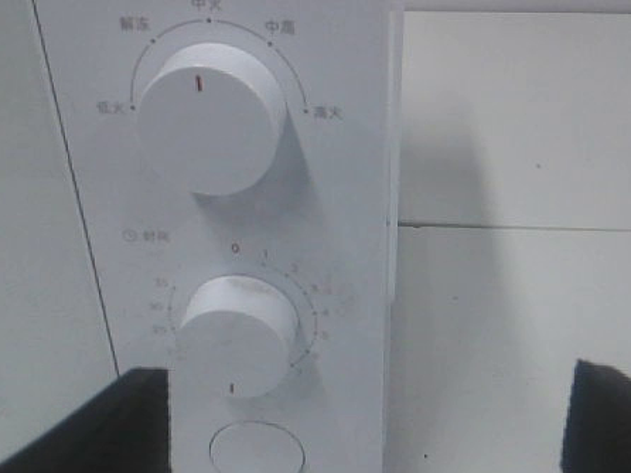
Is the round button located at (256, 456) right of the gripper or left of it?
left
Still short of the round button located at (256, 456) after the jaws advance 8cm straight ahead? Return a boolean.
true
